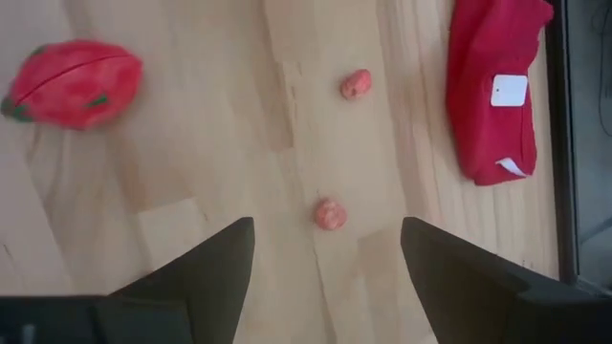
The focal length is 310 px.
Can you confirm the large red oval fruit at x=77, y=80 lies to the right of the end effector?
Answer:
No.
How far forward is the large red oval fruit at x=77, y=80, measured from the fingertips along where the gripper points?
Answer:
80 millimetres from the fingertips.
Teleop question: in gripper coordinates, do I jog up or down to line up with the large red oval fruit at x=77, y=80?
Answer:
Move up.
